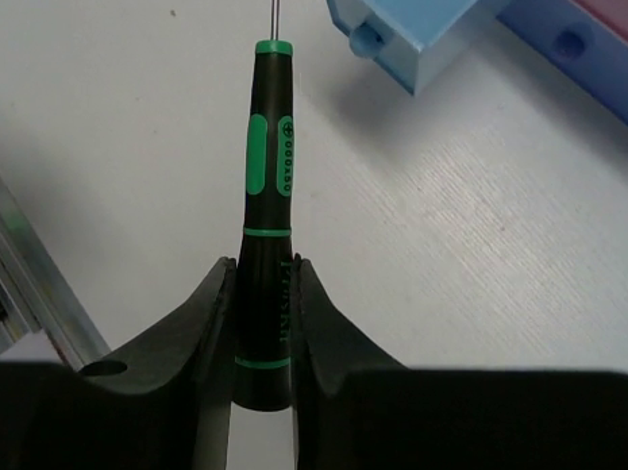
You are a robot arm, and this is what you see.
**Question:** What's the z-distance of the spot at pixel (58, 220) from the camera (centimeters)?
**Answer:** 43.4 centimeters

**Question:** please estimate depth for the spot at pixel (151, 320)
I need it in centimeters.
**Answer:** 41.5 centimeters

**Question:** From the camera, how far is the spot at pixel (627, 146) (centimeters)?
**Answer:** 37.5 centimeters

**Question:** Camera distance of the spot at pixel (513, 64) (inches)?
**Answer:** 15.4 inches

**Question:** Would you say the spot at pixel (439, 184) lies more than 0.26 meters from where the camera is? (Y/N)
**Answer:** Y

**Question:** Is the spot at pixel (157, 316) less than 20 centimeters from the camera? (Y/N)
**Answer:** N

